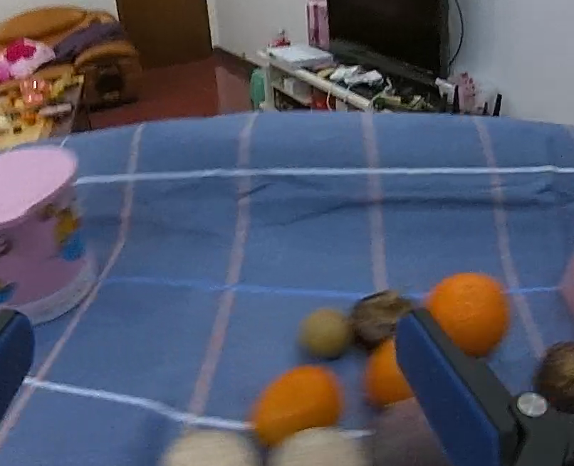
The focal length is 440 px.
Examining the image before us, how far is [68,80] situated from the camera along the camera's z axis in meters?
1.985

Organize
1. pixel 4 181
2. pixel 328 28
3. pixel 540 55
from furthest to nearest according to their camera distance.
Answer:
pixel 328 28, pixel 540 55, pixel 4 181

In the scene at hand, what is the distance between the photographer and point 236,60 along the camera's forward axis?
145.87 inches

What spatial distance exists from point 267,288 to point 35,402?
5.75 inches

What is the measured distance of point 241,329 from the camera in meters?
0.234

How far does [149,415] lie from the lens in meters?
0.183

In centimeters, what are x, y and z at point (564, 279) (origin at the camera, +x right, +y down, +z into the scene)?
(18.2, 3.4, 24.1)

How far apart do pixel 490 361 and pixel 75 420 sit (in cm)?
20.9

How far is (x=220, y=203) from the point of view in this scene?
30.1cm

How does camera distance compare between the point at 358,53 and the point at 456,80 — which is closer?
the point at 456,80

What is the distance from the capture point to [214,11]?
3.876 meters

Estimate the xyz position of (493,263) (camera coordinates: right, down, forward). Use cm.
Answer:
(13.7, 2.3, 26.6)

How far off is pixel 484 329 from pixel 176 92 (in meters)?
3.408

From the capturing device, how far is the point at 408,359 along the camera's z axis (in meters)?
0.104

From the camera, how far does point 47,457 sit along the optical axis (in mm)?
156

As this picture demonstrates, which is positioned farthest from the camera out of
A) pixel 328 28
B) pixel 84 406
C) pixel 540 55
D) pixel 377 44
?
pixel 328 28

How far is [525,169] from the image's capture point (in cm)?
28.3

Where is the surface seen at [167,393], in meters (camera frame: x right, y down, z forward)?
(-0.055, 0.078, 0.195)

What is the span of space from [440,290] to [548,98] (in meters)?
1.326

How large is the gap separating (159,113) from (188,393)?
2919 mm

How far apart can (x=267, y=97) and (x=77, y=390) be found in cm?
234.9

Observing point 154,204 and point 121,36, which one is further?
point 121,36
